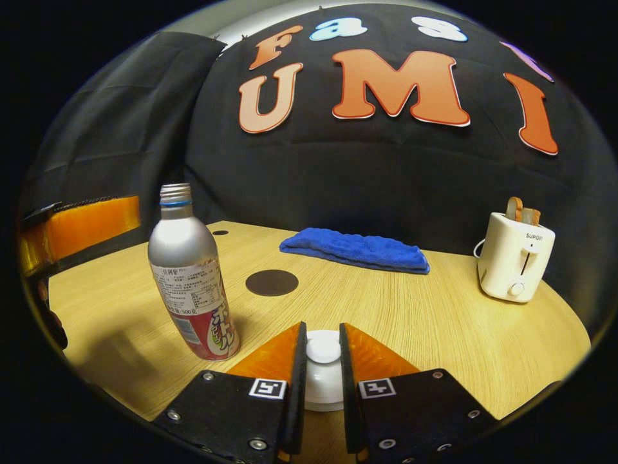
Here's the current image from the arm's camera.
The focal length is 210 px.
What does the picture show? A gripper's fisheye view of a table holding a silver bottle, a blue towel, a white toaster and a white round object, with large letters on a black backdrop.
Estimate how far from the lens the dark round coaster at (271, 282) is. (in m) Just the number. 0.373
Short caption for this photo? Gripper over a tabletop
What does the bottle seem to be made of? It seems to be made of metal.
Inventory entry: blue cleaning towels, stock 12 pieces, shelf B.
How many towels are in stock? 12 pieces
